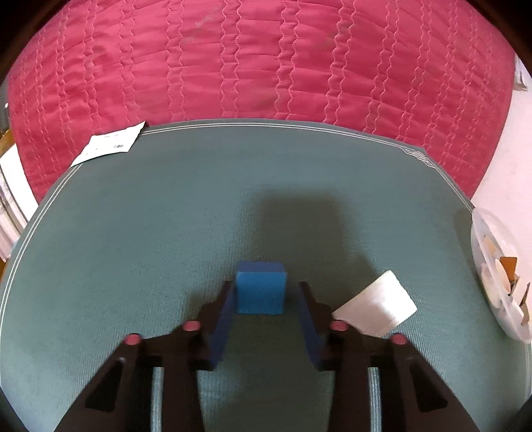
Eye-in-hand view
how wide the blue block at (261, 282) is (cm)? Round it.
3 cm

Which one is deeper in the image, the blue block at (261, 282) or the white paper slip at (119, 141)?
The white paper slip

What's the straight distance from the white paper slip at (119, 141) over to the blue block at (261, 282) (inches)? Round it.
14 in

